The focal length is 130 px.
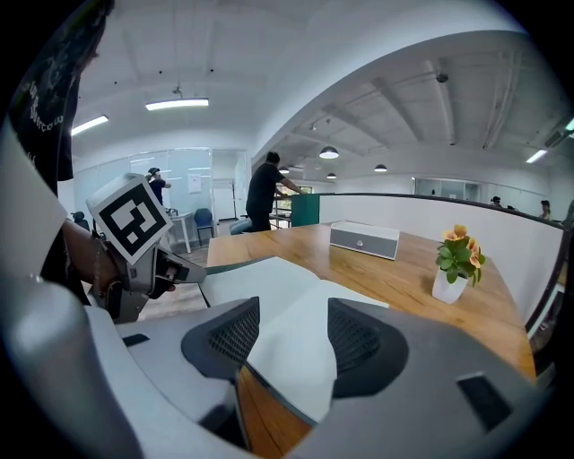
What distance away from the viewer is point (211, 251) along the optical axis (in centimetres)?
46.3

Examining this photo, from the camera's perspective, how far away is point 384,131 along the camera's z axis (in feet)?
10.527

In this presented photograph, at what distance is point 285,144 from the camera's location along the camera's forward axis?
171.32 inches

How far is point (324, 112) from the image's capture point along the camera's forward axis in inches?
105.71

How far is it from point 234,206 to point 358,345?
194.82 inches

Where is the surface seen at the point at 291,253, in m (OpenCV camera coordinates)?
(0.002, 0.070, 0.457)

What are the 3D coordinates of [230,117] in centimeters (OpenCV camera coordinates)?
(-154.4, -294.0, 269.1)

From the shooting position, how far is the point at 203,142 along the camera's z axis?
8.825 ft

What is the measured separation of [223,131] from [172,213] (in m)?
2.374

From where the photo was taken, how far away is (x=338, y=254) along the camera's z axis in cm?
44.2

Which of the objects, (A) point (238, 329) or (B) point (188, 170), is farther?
(B) point (188, 170)

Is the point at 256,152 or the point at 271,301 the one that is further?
the point at 256,152

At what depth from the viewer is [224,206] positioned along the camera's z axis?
4349 millimetres

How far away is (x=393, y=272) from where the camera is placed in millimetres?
308

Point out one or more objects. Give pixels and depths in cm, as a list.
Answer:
- notebook [278,295]: 23.6 cm

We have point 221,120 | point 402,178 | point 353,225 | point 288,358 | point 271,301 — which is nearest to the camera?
point 288,358

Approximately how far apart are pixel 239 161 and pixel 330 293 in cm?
437.9

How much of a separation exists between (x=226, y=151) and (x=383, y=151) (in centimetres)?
544.5
